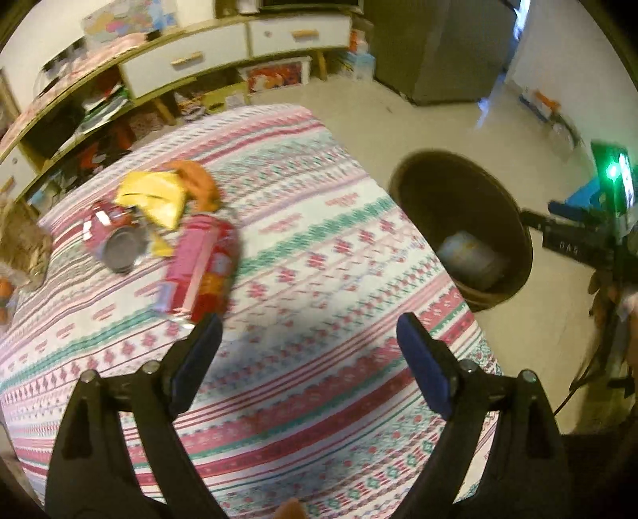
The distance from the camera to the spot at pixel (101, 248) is 160 millimeters.
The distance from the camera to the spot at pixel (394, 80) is 902 millimeters.
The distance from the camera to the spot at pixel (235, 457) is 127 millimeters.
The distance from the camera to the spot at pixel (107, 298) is 180 millimeters.
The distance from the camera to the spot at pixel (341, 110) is 840 millimeters.
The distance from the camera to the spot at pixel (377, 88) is 963 millimeters.
